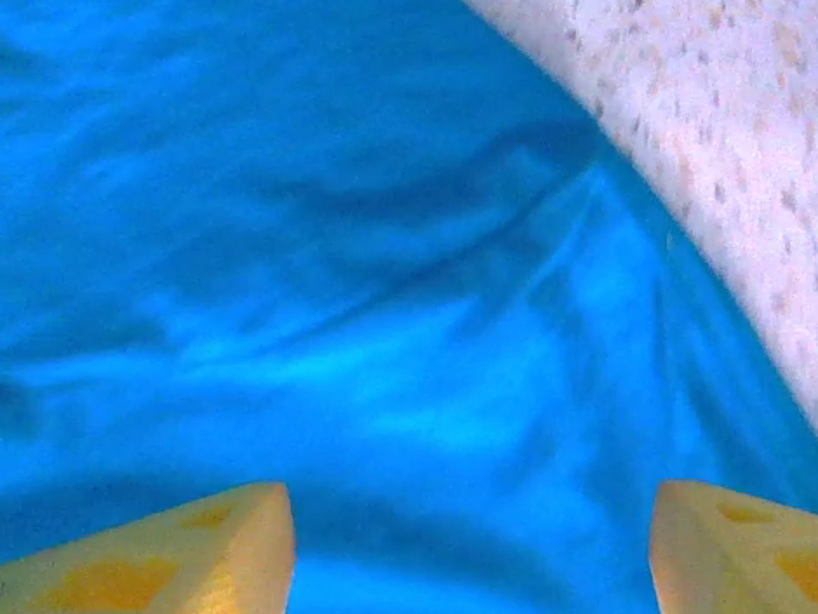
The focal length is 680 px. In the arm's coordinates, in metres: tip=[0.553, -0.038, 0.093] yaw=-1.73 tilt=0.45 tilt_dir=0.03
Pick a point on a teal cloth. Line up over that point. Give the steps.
Teal cloth: at (251, 216)
Spot straight below the gripper: (493, 405)
Offset right in the image ~ -0.058 m
Offset up in the image ~ 0.044 m
Image right, in the arm's axes = (cos(yaw), sin(yaw)) = (cos(-1.73), sin(-1.73)) = (-0.159, -0.987)
Image up, in the arm's axes = (-sin(yaw), cos(yaw)) = (0.987, -0.159)
Move = offset right * image right + offset up * image up = -0.058 * (-0.159, -0.987) + 0.044 * (0.987, -0.159) = (0.053, 0.050) m
Goal = tip + move = (0.553, -0.038) + (0.053, 0.050) = (0.606, 0.012) m
Distance to move = sqrt(0.053**2 + 0.050**2) = 0.073 m
Already lined up (within 0.02 m)? 0.073 >= 0.02, so no
